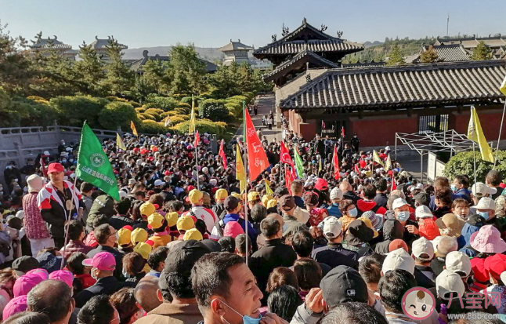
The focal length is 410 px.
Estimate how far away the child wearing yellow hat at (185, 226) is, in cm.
515.2
